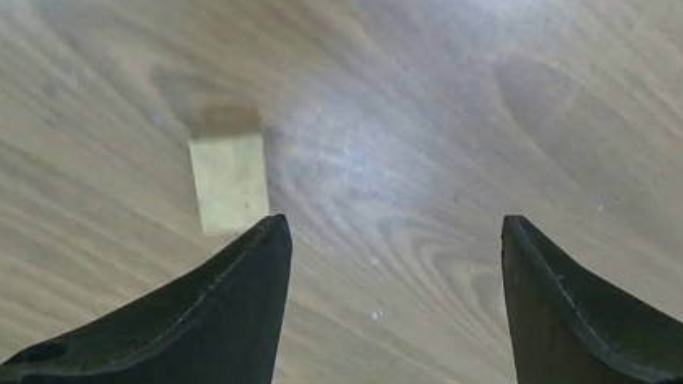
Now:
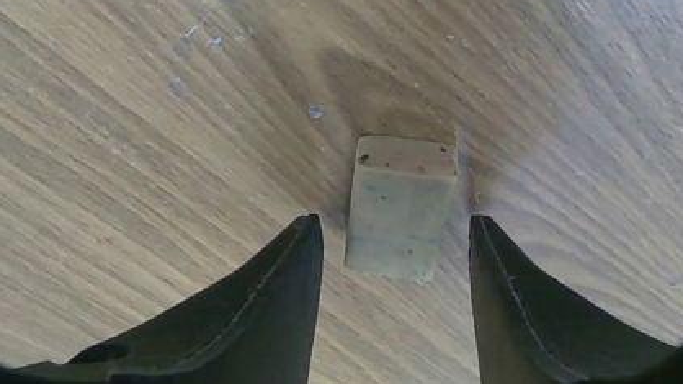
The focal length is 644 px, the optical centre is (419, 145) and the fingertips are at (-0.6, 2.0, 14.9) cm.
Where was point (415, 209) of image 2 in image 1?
[239, 167]
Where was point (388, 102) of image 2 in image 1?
[206, 99]
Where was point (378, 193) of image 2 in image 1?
[210, 163]
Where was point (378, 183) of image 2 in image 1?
[209, 155]
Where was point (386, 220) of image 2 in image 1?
[222, 184]
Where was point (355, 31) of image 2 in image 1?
[170, 52]
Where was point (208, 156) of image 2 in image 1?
[82, 171]
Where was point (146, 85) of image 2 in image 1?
[26, 125]
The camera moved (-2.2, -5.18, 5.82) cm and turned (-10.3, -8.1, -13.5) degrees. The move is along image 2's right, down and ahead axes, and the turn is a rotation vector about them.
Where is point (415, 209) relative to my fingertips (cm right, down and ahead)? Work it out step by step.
In image 1: (239, 167)
Lens distortion: small
Without the rotation = (239, 167) rotated by (10.3, 8.1, 13.5) degrees = (345, 21)
Shift in y = 21 - 209 = -188 px
Pixels from centre = 21 - 145 = -124 px
Depth = (focal length · move down - pixels from centre · move ahead) / shift = (644 · (-5.18) - (-124) · 5.82) / (-188) = (-3335.92 - (-721.68)) / (-188) = -2614.24 / (-188) = 13.9 cm
Right of the camera = (x - centre x) · depth / focal length = (415 - 419) · 13.9 / 644 = -0.1 cm
Down from the camera = (y - centre y) · depth / focal length = (209 - 145) · 13.9 / 644 = 1.4 cm
Offset = (right, down, depth) - fingertips = (-0.1, 1.4, 13.9) - (-0.6, 2.0, 14.9) = (0.5, -0.6, -1.0) cm
Between the fingers? maybe
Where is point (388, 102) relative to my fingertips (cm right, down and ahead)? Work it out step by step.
In image 1: (206, 99)
Lens distortion: small
Without the rotation = (206, 99) rotated by (10.3, 8.1, 13.5) degrees = (327, -54)
Shift in y = -54 - 102 = -156 px
Pixels from centre = -54 - 145 = -199 px
Depth = (focal length · move down - pixels from centre · move ahead) / shift = (644 · (-5.18) - (-199) · 5.82) / (-156) = (-3335.92 - (-1158.18)) / (-156) = -2177.74 / (-156) = 14.0 cm
Right of the camera = (x - centre x) · depth / focal length = (388 - 419) · 14.0 / 644 = -0.7 cm
Down from the camera = (y - centre y) · depth / focal length = (102 - 145) · 14.0 / 644 = -0.9 cm
Offset = (right, down, depth) - fingertips = (-0.7, -0.9, 14.0) - (-0.6, 2.0, 14.9) = (-0.1, -2.9, -0.9) cm
Between the fingers? no
